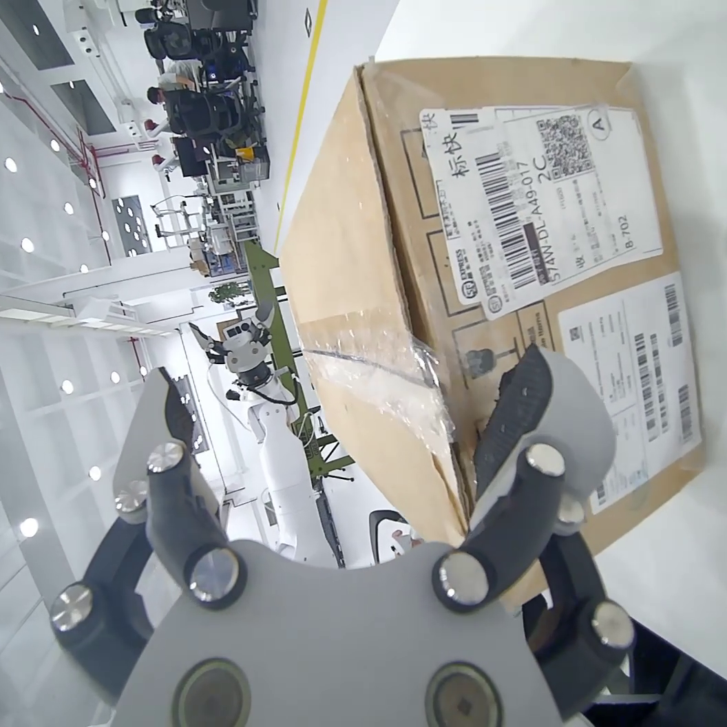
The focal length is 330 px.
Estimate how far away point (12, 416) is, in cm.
383.2
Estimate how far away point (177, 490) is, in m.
0.073
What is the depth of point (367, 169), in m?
0.118
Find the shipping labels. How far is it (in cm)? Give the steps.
Position in the image: (542, 206)
Edge pixels: (526, 106), (564, 288)
Apparent size = sqrt((564 - 526)^2 + (288 - 106)^2) = 186 px
True size: about 7.7 cm
Depth = focal length * true size / apparent size = 330 * 7.7 / 186 = 13.7 cm
